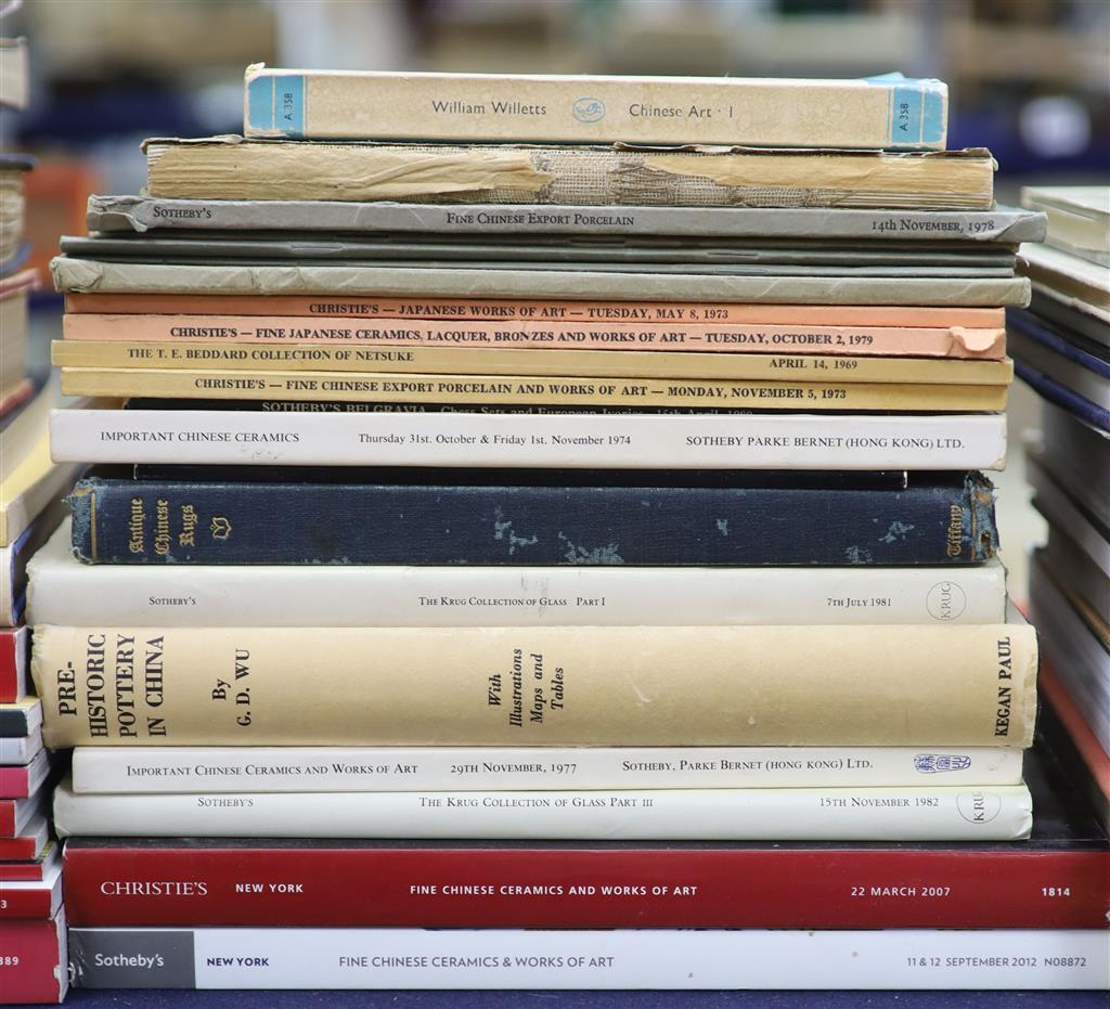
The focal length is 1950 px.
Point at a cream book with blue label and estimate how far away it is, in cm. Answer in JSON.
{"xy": [598, 107], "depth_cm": 50.1}
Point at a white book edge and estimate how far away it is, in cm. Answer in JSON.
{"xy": [506, 595], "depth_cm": 50.8}
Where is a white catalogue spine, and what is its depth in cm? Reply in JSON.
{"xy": [554, 815], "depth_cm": 50.7}
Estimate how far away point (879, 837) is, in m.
0.508
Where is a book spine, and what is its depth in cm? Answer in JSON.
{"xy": [537, 687], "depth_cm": 50.2}
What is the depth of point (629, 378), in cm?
50.5
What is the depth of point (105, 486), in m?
0.505
